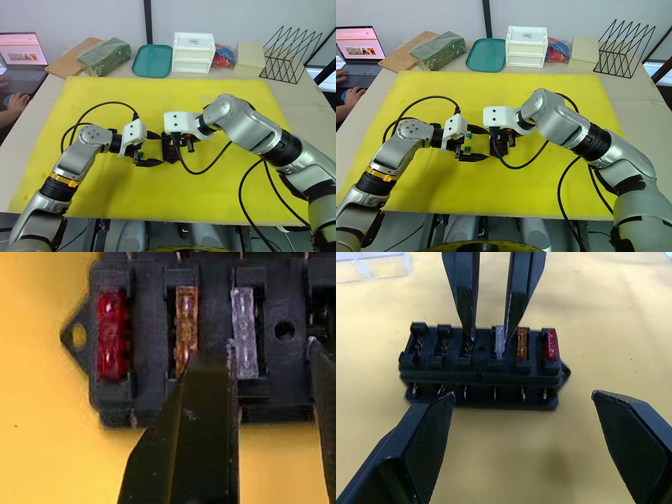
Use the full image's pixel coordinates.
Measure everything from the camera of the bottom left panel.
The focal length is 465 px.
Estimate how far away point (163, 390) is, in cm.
11.3
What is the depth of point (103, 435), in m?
0.13
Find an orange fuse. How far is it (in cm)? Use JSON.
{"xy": [187, 329], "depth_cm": 11.2}
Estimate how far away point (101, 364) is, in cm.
10.9
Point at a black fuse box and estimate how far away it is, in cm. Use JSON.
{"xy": [279, 387], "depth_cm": 11.5}
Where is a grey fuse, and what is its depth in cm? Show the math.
Location: (245, 331)
Edge pixels: (242, 287), (247, 379)
Span in the image = sqrt((247 - 242)^2 + (379 - 287)^2) = 92 px
Physical span ≈ 2.3 cm
Distance from the camera = focal length * physical span / span in the image = 465 * 2.3 / 92 = 11.6 cm
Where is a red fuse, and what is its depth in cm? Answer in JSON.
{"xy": [111, 334], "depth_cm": 10.9}
